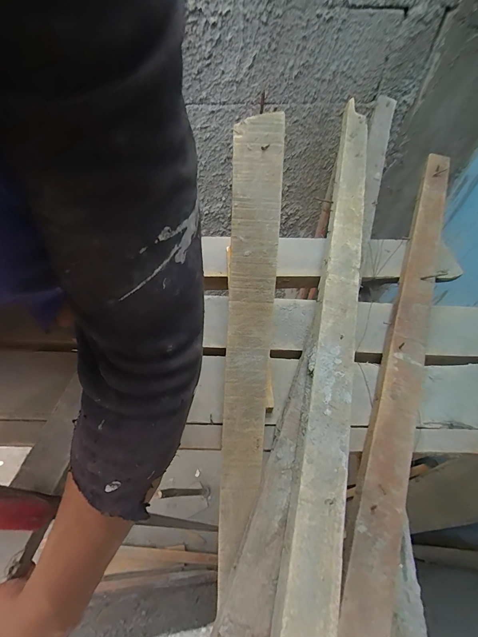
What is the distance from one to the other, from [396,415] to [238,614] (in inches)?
11.72

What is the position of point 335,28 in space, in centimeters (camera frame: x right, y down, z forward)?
(23.8, -71.5, 73.8)

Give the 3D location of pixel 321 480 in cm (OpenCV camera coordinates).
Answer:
(9.3, 18.2, 33.7)

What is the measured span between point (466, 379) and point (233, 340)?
1.352 feet

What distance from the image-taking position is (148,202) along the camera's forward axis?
150 mm

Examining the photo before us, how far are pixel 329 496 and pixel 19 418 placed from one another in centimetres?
43.2

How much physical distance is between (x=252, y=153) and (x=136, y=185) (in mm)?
221

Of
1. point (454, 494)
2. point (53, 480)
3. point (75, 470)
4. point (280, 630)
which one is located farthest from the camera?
point (454, 494)

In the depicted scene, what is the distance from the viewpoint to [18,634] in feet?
0.791

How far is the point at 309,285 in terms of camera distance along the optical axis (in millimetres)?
589

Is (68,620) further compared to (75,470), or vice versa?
(68,620)

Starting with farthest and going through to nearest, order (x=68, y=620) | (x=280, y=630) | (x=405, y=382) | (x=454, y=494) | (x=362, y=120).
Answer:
(x=454, y=494) → (x=362, y=120) → (x=405, y=382) → (x=280, y=630) → (x=68, y=620)

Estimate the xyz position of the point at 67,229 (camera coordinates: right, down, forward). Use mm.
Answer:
(-82, -42, 143)

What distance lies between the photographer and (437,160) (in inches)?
28.42

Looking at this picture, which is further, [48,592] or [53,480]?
[53,480]

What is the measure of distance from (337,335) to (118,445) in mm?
326

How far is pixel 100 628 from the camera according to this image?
1.153 meters

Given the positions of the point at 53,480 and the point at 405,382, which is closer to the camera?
the point at 53,480

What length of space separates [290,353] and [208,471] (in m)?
1.831

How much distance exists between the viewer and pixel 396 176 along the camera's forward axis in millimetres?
1062

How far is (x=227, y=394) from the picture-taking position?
371mm

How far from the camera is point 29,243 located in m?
0.161

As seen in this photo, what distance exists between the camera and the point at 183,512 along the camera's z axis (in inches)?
73.58
